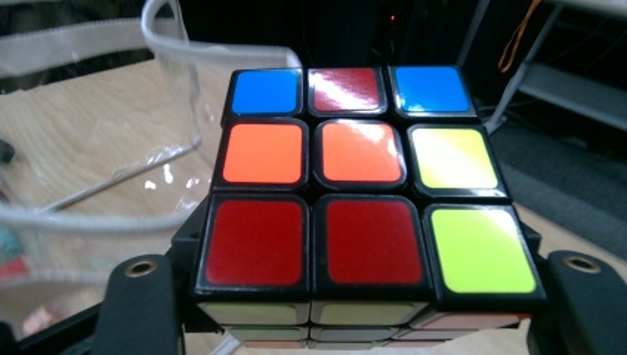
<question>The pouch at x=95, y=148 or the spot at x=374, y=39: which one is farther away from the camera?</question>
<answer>the spot at x=374, y=39</answer>
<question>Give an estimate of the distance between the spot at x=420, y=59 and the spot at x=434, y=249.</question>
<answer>231.6 cm</answer>
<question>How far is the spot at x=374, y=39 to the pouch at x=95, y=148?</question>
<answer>154.7 cm</answer>
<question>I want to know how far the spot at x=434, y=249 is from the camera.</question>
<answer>6.5 cm</answer>
